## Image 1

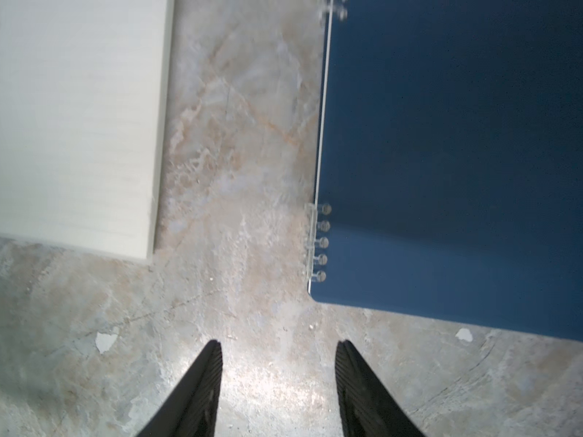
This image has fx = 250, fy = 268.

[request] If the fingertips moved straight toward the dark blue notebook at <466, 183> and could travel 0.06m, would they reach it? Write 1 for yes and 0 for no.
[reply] 0
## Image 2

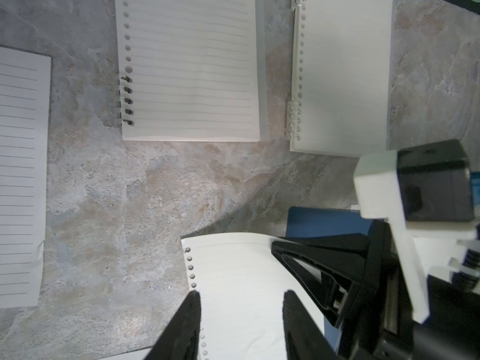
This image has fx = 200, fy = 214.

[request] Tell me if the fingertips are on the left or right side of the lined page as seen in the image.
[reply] right
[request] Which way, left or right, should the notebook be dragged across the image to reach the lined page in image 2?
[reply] left
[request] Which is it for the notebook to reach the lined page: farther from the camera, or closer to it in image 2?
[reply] closer
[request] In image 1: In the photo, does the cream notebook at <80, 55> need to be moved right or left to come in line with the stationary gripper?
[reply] right
